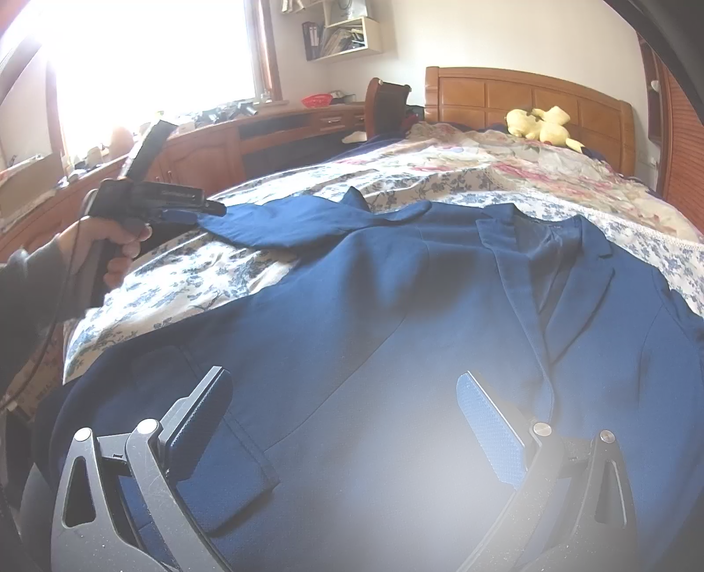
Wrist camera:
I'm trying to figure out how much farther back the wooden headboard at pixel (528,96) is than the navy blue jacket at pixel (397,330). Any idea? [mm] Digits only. 815
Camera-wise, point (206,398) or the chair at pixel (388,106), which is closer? point (206,398)
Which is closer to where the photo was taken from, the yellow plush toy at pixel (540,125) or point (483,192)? point (483,192)
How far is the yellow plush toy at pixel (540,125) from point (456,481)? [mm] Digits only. 1639
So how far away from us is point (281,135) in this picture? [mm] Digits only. 1199
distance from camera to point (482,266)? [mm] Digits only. 232
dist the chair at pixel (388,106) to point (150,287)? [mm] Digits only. 1322
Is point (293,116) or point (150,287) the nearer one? point (150,287)
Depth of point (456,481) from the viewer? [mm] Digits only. 92
